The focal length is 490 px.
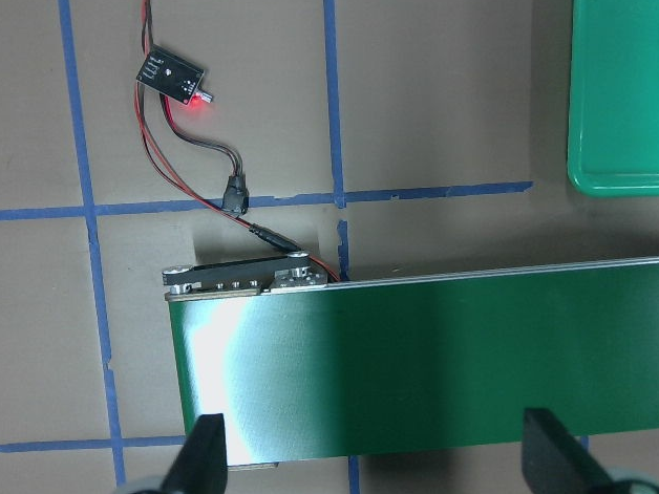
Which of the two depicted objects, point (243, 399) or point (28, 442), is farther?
point (28, 442)

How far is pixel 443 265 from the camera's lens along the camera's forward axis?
0.478 metres

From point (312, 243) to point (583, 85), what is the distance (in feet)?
0.941

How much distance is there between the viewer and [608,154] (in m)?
0.462

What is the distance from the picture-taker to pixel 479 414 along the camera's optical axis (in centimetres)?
42.2

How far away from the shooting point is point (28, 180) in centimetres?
46.3

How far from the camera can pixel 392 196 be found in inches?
18.44

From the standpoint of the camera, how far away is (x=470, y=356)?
41.4 centimetres

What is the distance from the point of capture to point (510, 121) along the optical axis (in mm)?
459

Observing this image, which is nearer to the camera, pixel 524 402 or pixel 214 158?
pixel 524 402

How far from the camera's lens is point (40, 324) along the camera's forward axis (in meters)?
0.483

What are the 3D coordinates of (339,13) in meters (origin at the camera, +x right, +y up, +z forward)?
(0.009, 0.214, 0.445)

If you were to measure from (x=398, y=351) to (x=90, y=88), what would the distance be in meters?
0.368

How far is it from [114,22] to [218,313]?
282 millimetres

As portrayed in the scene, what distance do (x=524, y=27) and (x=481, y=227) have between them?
0.616ft

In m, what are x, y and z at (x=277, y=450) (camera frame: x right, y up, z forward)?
(-0.045, -0.177, 0.422)

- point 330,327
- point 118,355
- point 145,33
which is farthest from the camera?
point 118,355

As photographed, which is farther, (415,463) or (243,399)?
(415,463)

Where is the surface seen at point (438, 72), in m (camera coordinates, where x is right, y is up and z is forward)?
(0.101, 0.162, 0.452)

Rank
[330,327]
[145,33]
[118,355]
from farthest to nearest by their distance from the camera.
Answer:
[118,355]
[145,33]
[330,327]

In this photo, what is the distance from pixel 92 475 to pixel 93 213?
0.897 feet

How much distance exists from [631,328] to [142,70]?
48.1 cm

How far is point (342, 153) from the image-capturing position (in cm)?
46.2
